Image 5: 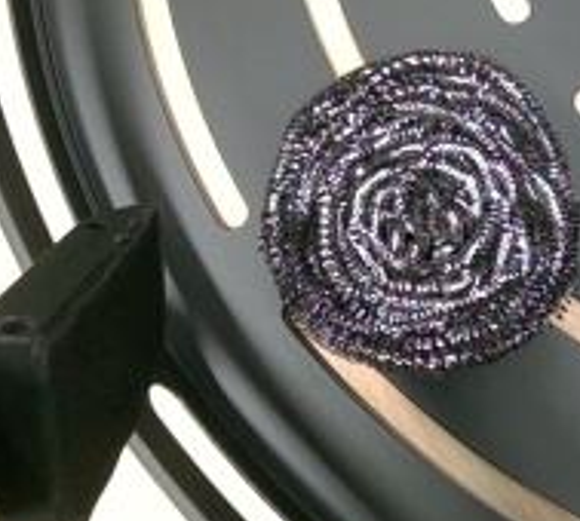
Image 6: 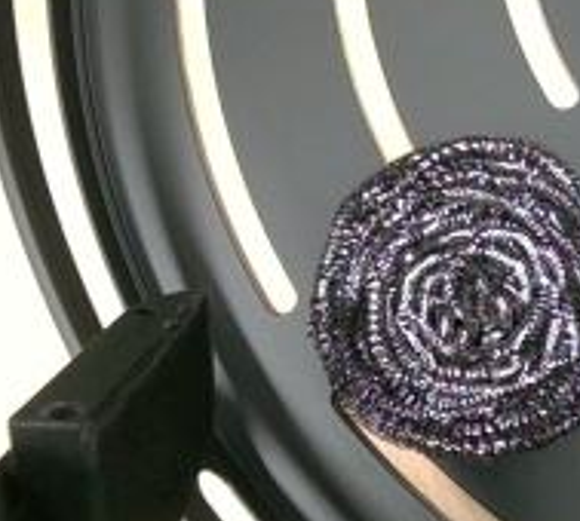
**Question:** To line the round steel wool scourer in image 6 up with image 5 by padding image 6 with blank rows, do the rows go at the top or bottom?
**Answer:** bottom

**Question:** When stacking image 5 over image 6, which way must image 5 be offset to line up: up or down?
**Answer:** down

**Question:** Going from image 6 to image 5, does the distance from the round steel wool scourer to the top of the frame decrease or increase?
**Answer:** decrease

